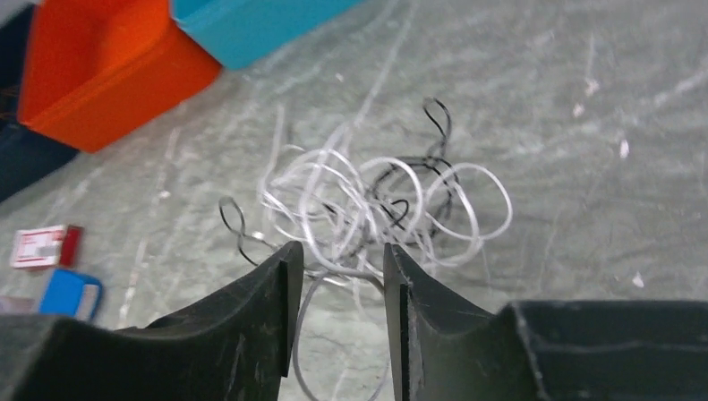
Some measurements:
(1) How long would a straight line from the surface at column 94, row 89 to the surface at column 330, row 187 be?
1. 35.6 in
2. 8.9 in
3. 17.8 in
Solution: 2.
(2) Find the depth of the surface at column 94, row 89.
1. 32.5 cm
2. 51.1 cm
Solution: 1.
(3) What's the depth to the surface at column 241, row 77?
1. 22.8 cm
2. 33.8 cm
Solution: 2.
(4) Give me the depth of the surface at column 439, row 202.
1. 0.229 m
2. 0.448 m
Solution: 1.
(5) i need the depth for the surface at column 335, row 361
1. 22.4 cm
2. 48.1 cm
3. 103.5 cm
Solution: 1.
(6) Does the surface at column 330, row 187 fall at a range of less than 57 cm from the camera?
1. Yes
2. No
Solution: 1.
